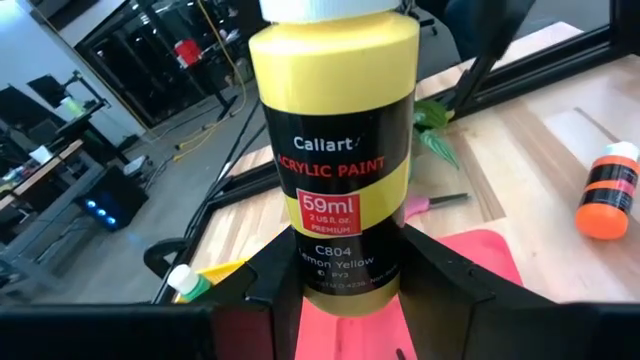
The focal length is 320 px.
Which way would a fan aimed from the white cap at (183, 279) at the yellow paint bottle at (334, 56) push the air, left or right as seen by the camera?
Answer:
Right
Suppose a coordinate system puts the yellow paint bottle at (334, 56) at a higher x than the white cap at (183, 279). Toward which image side, right or left, does x increase?
Answer:
Right
If the white cap at (183, 279) were moved to exactly where the yellow paint bottle at (334, 56) is, would it look smaller in the photo?
Answer:
No
